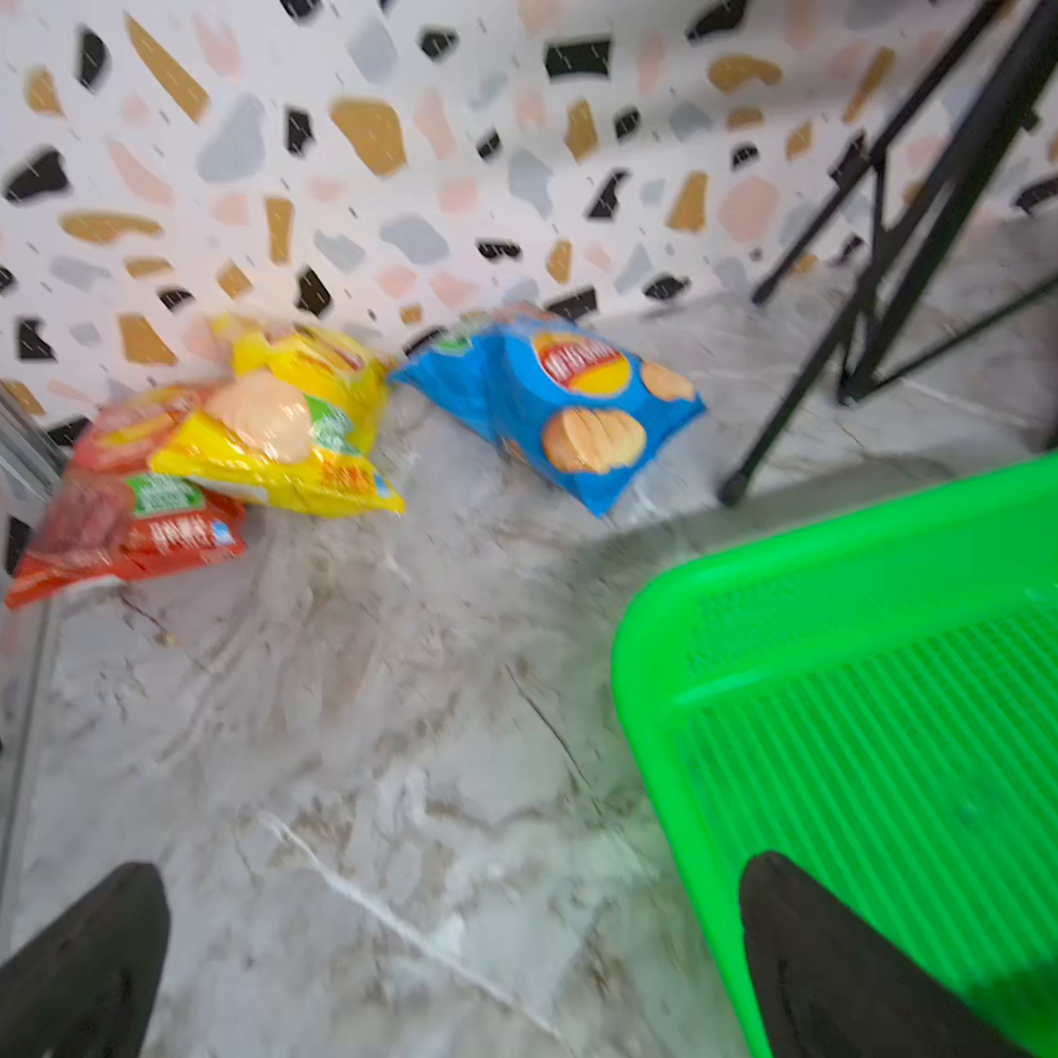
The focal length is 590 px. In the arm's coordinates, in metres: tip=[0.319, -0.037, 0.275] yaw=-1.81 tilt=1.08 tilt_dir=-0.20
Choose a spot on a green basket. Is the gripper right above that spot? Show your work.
Green basket: at (975, 692)
Going straight down, the gripper lands at: (498, 955)
Gap right in the picture ≈ 0.289 m
Gap up in the picture ≈ 0.120 m
Picture right, in the arm's axes = (cos(yaw), sin(yaw)) = (cos(-1.81), sin(-1.81)) = (-0.237, -0.972)
Picture up, in the arm's axes = (-sin(yaw), cos(yaw)) = (0.972, -0.237)
Move = gap right × picture right + gap up × picture up = 0.289 × (-0.237, -0.972) + 0.120 × (0.972, -0.237) = (0.048, -0.309) m
New position = tip + move = (0.319, -0.037) + (0.048, -0.309) = (0.367, -0.346) m
Length of the move = √(0.048² + (-0.309)²) = 0.313 m
Lined up (within 0.02 m)? 0.313 ≥ 0.02, so no
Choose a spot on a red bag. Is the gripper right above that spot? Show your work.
Red bag: at (135, 523)
Going straight down, the gripper lands at: (498, 955)
Gap right in the picture ≈ -0.228 m
Gap up in the picture ≈ 0.225 m
Picture right, in the arm's axes = (cos(yaw), sin(yaw)) = (cos(-1.81), sin(-1.81)) = (-0.237, -0.972)
Picture up, in the arm's axes = (-sin(yaw), cos(yaw)) = (0.972, -0.237)
Move = gap right × picture right + gap up × picture up = -0.228 × (-0.237, -0.972) + 0.225 × (0.972, -0.237) = (0.273, 0.168) m
New position = tip + move = (0.319, -0.037) + (0.273, 0.168) = (0.592, 0.131) m
Length of the move = √(0.273² + 0.168²) = 0.321 m
Lined up (within 0.02 m)? 0.321 ≥ 0.02, so no
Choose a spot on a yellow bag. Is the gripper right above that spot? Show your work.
Yellow bag: at (276, 443)
Going straight down, the gripper lands at: (498, 955)
Gap right in the picture ≈ -0.128 m
Gap up in the picture ≈ 0.260 m
Picture right, in the arm's axes = (cos(yaw), sin(yaw)) = (cos(-1.81), sin(-1.81)) = (-0.237, -0.972)
Picture up, in the arm's axes = (-sin(yaw), cos(yaw)) = (0.972, -0.237)
Move = gap right × picture right + gap up × picture up = -0.128 × (-0.237, -0.972) + 0.260 × (0.972, -0.237) = (0.283, 0.063) m
New position = tip + move = (0.319, -0.037) + (0.283, 0.063) = (0.602, 0.026) m
Length of the move = √(0.283² + 0.063²) = 0.290 m
Lined up (within 0.02 m)? 0.290 ≥ 0.02, so no
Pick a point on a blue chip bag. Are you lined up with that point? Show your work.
Blue chip bag: at (581, 409)
Going straight down, the gripper lands at: (498, 955)
Gap right in the picture ≈ 0.072 m
Gap up in the picture ≈ 0.285 m
Picture right, in the arm's axes = (cos(yaw), sin(yaw)) = (cos(-1.81), sin(-1.81)) = (-0.237, -0.972)
Picture up, in the arm's axes = (-sin(yaw), cos(yaw)) = (0.972, -0.237)
Move = gap right × picture right + gap up × picture up = 0.072 × (-0.237, -0.972) + 0.285 × (0.972, -0.237) = (0.260, -0.138) m
New position = tip + move = (0.319, -0.037) + (0.260, -0.138) = (0.579, -0.175) m
Length of the move = √(0.260² + (-0.138)²) = 0.294 m
Lined up (within 0.02 m)? 0.294 ≥ 0.02, so no
